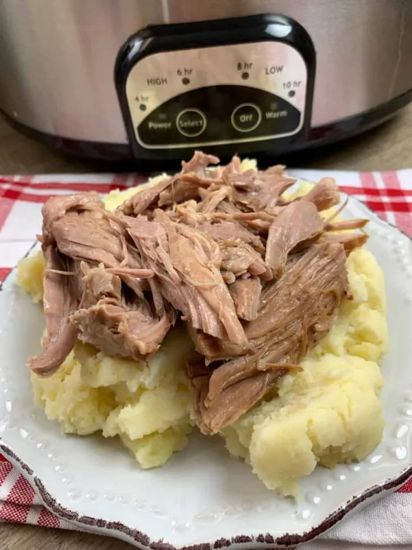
Question: Let me know the length of the black control panel near (217, 86). Tell me briefly.
Answer: Somewhere around 4.9 in.

Question: More than 2.5 in wide: is that true of the pulled pork near (200, 278)? True or false?
Answer: True

Question: Give your best guess for how wide the mashed potato near (262, 432) is. Tell me briefly.
Answer: It measures about 6.1 in.

Question: Give the depth of the black control panel near (217, 86) relative to the camera. Tell me briefly.
Answer: Approximately 20.7 in.

